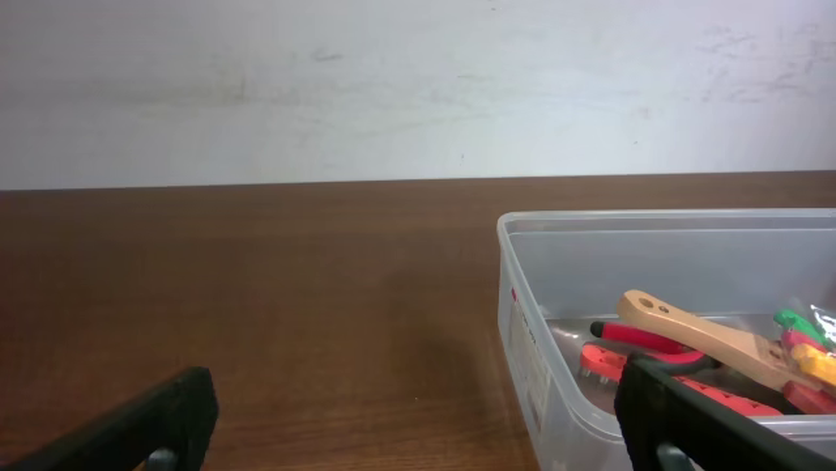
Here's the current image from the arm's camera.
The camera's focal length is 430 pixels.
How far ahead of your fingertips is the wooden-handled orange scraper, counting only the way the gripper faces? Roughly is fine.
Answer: Close to 0.15 metres.
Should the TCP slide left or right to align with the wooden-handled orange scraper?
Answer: For the wooden-handled orange scraper, it's right.
